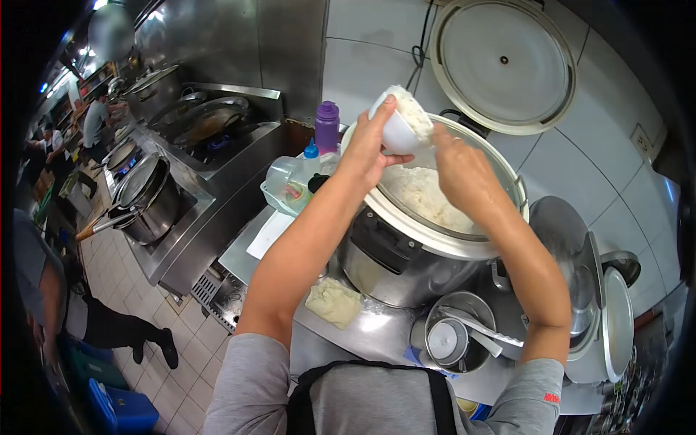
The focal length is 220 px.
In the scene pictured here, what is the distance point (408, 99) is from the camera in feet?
0.846

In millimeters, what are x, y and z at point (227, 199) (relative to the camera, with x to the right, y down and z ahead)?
(-513, -122, 782)

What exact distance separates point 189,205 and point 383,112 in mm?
833

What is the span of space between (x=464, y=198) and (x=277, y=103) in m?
0.883

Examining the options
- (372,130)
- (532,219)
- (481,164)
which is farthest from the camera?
(532,219)

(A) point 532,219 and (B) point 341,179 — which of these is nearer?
(B) point 341,179

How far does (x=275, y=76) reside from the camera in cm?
71.0

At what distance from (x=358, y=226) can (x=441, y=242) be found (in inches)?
4.33

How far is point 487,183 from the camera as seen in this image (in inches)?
8.14

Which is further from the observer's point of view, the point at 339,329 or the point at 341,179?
the point at 339,329

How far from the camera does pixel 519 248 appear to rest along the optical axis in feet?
0.635

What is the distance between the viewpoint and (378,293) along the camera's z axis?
21.39 inches

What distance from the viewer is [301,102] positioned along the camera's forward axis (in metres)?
0.777

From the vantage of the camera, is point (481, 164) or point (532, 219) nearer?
point (481, 164)

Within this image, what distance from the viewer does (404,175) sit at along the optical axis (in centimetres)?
46.9

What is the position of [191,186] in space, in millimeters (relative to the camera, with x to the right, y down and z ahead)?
(-694, -181, 748)

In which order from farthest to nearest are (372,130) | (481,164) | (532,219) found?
1. (532,219)
2. (372,130)
3. (481,164)

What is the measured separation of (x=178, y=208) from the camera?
0.676 m

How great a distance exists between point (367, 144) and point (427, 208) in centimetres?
28.3

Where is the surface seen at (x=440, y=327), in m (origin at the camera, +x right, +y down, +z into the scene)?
(0.199, 0.230, 0.457)

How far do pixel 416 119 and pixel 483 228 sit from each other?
16.3cm

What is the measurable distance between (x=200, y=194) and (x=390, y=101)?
840 millimetres

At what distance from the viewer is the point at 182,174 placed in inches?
30.41
